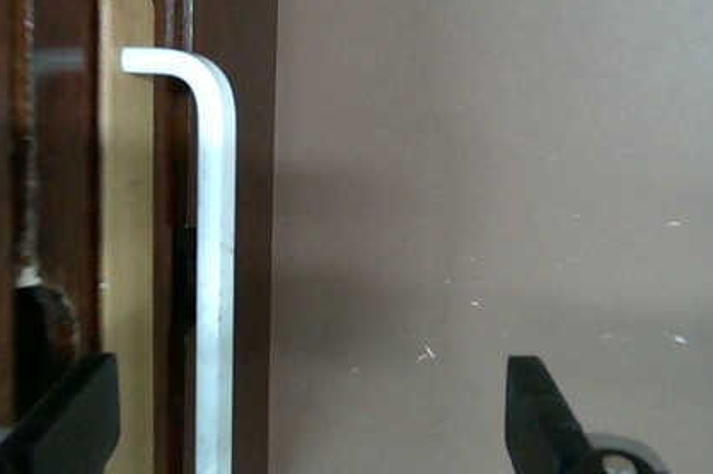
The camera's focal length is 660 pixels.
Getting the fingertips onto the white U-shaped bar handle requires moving 0.028 m to the left, 0.066 m up and 0.030 m forward.
